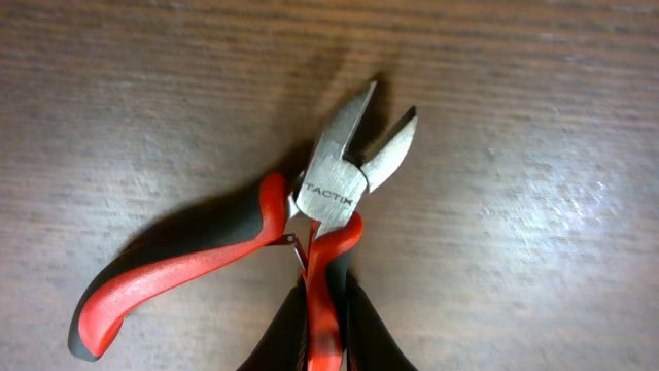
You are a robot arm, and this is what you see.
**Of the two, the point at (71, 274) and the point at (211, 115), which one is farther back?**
The point at (71, 274)

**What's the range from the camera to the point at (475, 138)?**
Approximately 0.073 meters

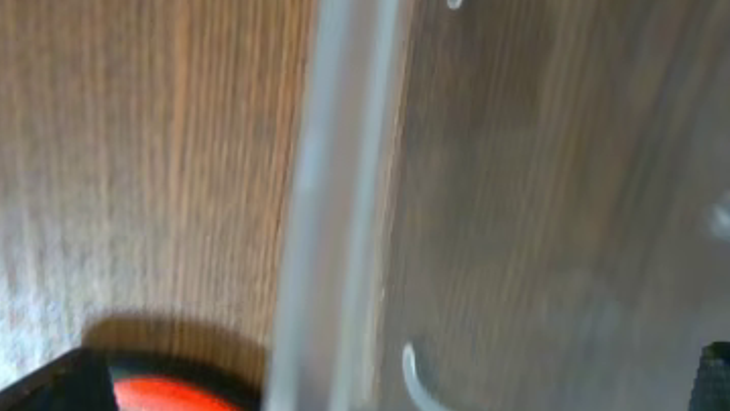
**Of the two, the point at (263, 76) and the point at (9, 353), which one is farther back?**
The point at (9, 353)

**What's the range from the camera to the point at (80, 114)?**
Approximately 0.157 meters

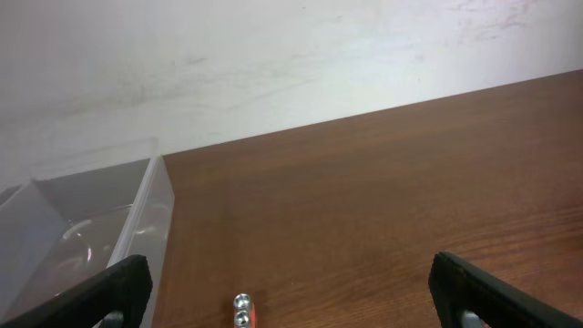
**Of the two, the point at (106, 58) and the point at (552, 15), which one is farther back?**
The point at (552, 15)

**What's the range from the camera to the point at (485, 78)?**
Approximately 0.674 meters

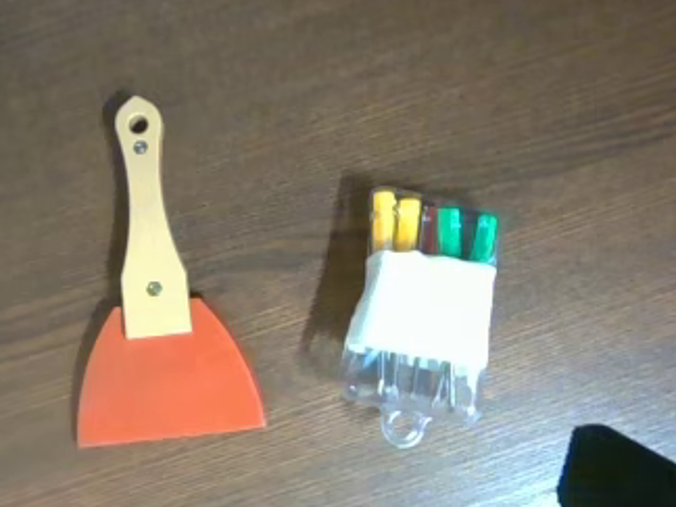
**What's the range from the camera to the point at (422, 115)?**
Approximately 0.392 meters

